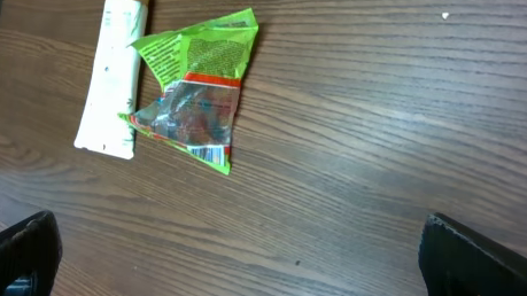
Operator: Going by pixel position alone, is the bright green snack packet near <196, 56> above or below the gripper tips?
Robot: Above.
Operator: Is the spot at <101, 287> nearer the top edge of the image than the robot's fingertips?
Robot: No.
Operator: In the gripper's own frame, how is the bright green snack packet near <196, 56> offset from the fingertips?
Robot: 1.7 inches to the left / 1.8 inches down / 11.0 inches forward.
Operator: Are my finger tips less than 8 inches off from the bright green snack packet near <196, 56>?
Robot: No.
